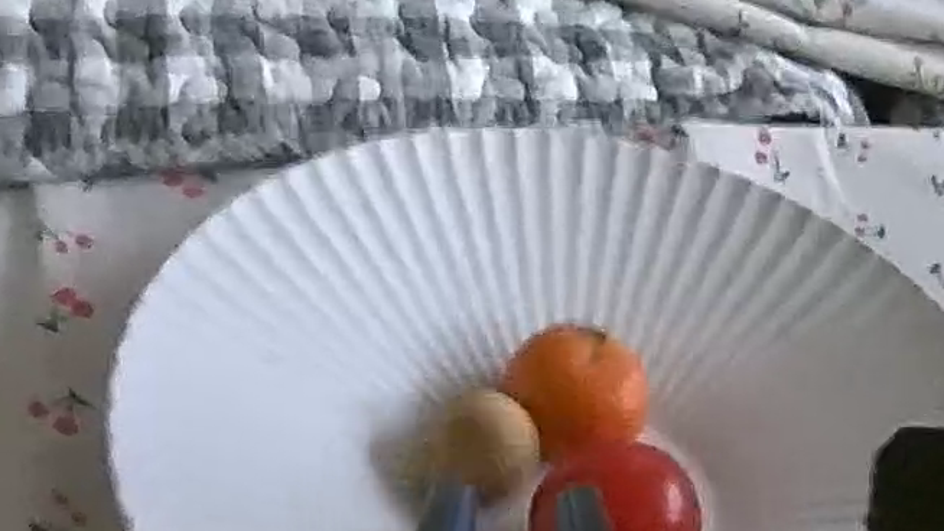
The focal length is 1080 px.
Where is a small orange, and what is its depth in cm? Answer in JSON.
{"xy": [583, 388], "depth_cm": 25.1}
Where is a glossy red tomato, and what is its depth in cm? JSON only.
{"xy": [647, 492], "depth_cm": 22.0}
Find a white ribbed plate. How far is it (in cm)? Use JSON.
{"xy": [374, 283], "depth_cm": 27.3}
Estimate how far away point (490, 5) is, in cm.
37.8
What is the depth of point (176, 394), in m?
0.216
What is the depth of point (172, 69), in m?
0.325
